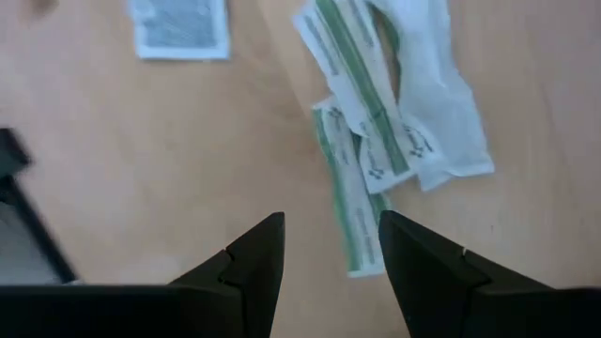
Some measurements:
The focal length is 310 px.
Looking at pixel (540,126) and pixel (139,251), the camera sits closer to pixel (540,126).
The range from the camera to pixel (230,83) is 14.3 cm.
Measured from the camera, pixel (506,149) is 12.6 cm away.
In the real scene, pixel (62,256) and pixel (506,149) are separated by 26.2 cm, point to point.
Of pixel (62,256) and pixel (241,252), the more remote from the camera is pixel (62,256).
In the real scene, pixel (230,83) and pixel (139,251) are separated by 11.8 cm, point to point.
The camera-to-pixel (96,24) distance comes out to 14.9 cm.
